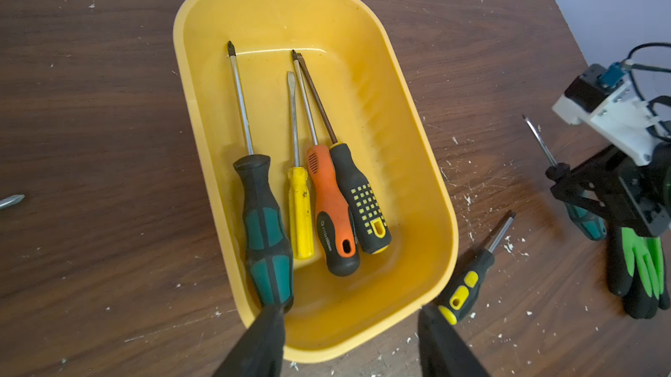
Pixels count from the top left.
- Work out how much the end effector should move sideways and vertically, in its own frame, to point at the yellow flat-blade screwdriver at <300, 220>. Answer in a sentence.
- Aligning the claw with the yellow flat-blade screwdriver at <300, 220> in the end effector's frame takes 3.6 cm left and 6.1 cm down.
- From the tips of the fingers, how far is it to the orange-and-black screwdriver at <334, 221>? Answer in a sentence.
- From the fingertips, the distance to the orange-and-black screwdriver at <334, 221> comes to 12.5 cm.
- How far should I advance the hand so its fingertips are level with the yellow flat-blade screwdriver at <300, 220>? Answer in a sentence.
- Projected onto the approach axis, the distance from the fingertips to the yellow flat-blade screwdriver at <300, 220> comes to 11.3 cm.
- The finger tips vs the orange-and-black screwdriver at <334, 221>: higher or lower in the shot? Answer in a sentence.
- In the shot, the finger tips appear lower than the orange-and-black screwdriver at <334, 221>.
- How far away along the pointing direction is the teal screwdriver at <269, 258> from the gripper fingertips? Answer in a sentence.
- Looking down the gripper's axis, the fingertips are behind the teal screwdriver at <269, 258> by 7.8 cm.
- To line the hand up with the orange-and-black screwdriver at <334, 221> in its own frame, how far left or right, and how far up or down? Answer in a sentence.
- In gripper coordinates, pointing the fingers straight at the orange-and-black screwdriver at <334, 221> calls for a shift of 1.0 cm left and 5.9 cm down.
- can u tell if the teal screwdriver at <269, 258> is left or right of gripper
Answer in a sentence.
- In this image, the teal screwdriver at <269, 258> sits on the gripper's left.
